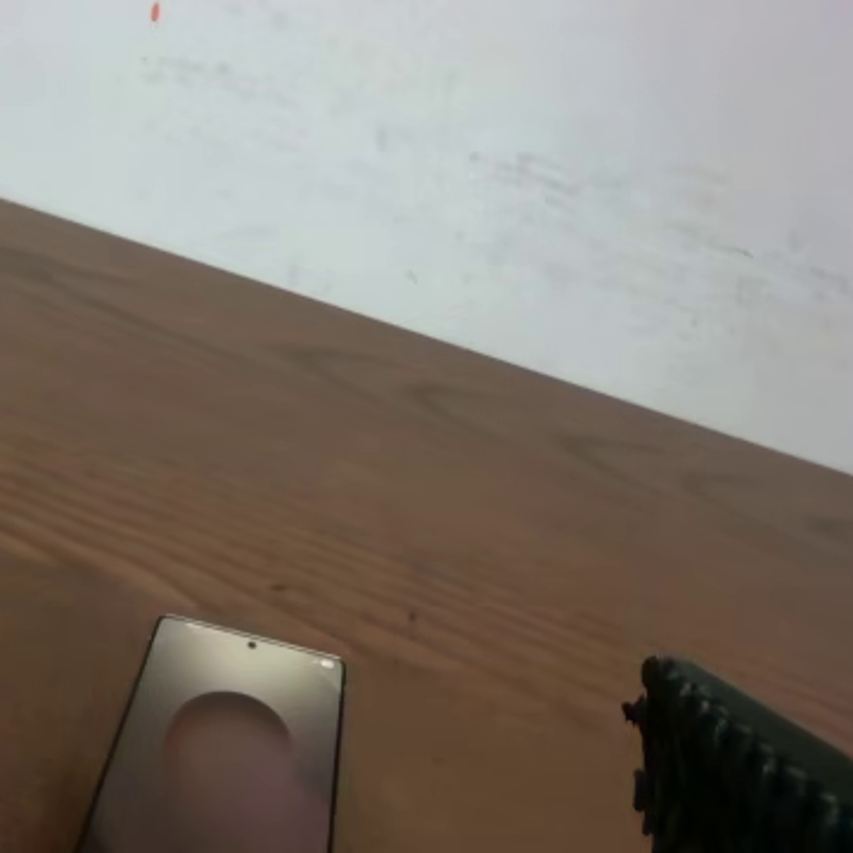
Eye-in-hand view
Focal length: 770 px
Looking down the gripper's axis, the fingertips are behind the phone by 10.6cm.
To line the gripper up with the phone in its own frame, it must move 14.4cm down.
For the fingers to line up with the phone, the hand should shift 3.4cm left.
